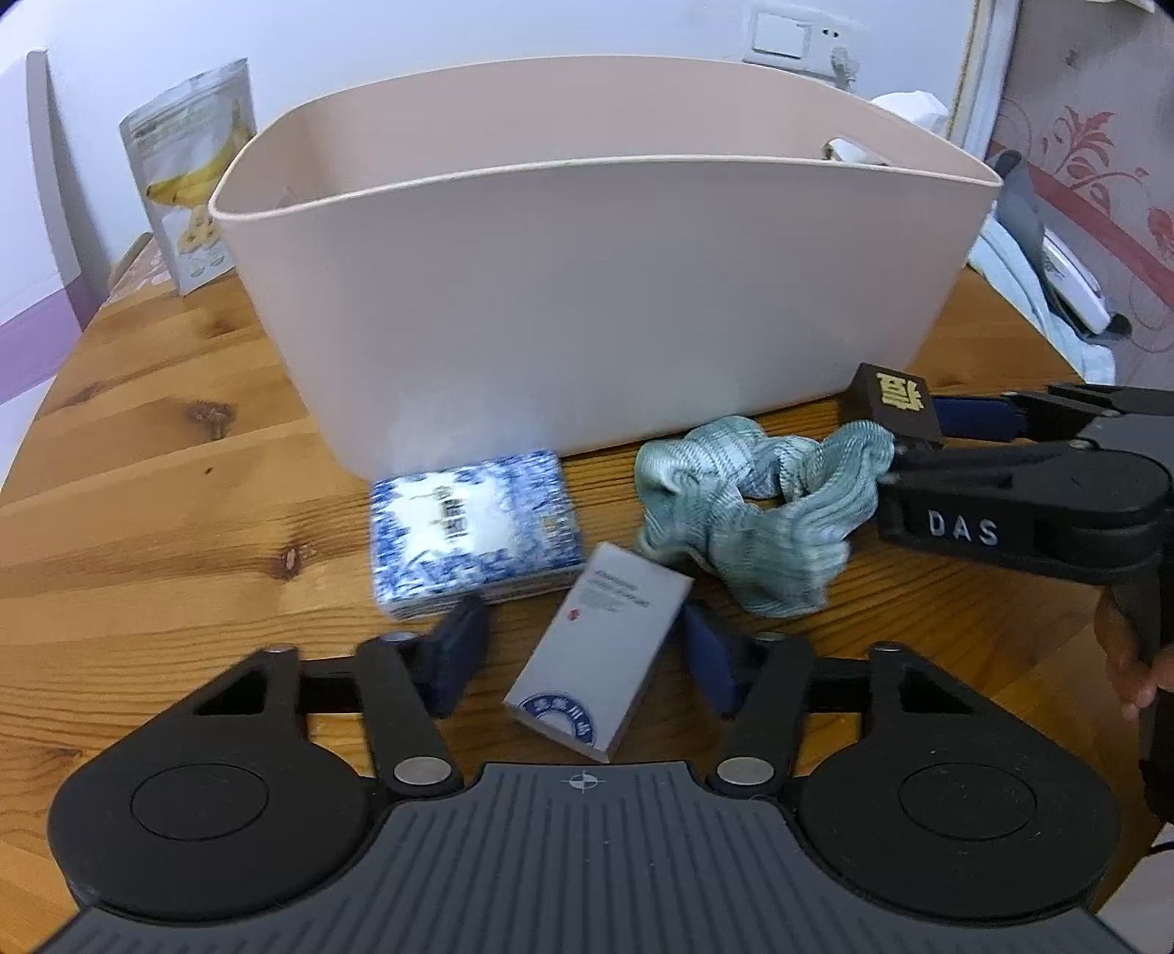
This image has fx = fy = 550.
The breadth of the white box at column 585, row 677 is about 3.0 centimetres.
The camera sees the white box at column 585, row 677 at a depth of 13.9 centimetres.
The depth at the beige plastic bin is 12.3 centimetres.
